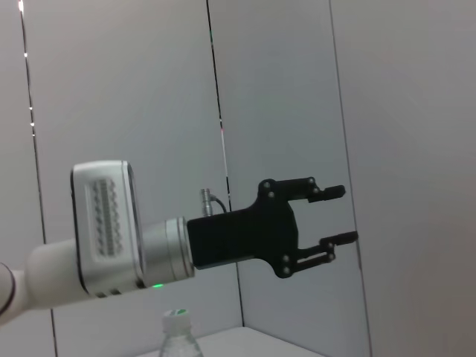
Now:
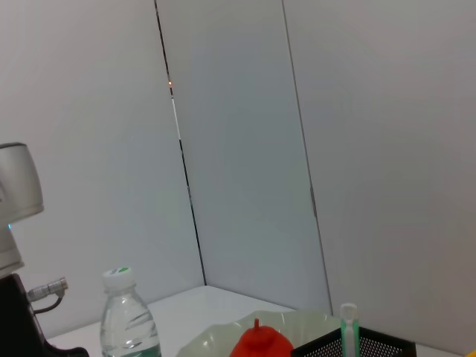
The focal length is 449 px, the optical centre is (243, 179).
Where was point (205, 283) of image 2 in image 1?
[243, 324]
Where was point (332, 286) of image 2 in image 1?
[374, 341]
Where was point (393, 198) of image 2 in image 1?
[440, 259]
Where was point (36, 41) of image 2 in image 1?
[106, 87]
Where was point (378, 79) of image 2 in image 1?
[428, 144]
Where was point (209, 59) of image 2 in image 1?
[262, 111]
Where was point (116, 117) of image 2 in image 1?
[171, 158]
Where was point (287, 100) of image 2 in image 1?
[337, 155]
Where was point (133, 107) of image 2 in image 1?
[187, 150]
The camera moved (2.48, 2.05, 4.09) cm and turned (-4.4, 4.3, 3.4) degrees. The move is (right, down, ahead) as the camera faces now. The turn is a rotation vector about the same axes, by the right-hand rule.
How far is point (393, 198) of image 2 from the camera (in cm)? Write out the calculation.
Same point in image 1: (440, 259)
Lens distortion: small
With the camera's turn undone = (440, 259) rotated by (4.4, -4.3, -3.4) degrees = (403, 212)
Parallax in y = 212 - 198 = 14 px
Pixels from centre = 212 - 179 = 33 px
Depth = (focal length * move down - pixels from centre * move ahead) / parallax = (449 * 2.05 - 33 * 4.09) / 14 = (920.45 - 134.97) / 14 = 785.48 / 14 = 56.1 cm
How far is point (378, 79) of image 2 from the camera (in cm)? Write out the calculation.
Same point in image 1: (428, 144)
Lens distortion: small
With the camera's turn undone = (428, 144) rotated by (4.4, -4.3, -3.4) degrees = (388, 101)
Parallax in y = 101 - 79 = 22 px
Pixels from centre = 101 - 179 = -78 px
Depth = (focal length * move down - pixels from centre * move ahead) / parallax = (449 * 2.05 - (-78) * 4.09) / 22 = (920.45 - (-319.02)) / 22 = 1239.47 / 22 = 56.3 cm
